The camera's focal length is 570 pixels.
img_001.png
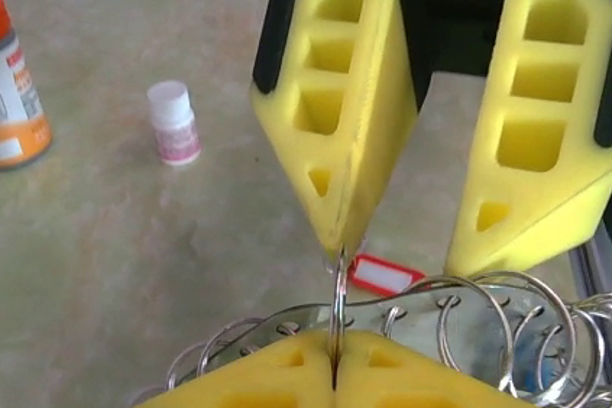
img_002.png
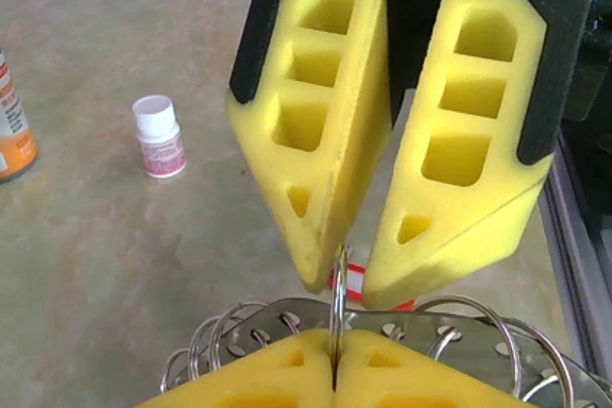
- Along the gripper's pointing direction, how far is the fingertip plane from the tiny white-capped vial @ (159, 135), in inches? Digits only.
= 10.1
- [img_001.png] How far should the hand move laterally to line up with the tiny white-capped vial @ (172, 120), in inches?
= left 4.2
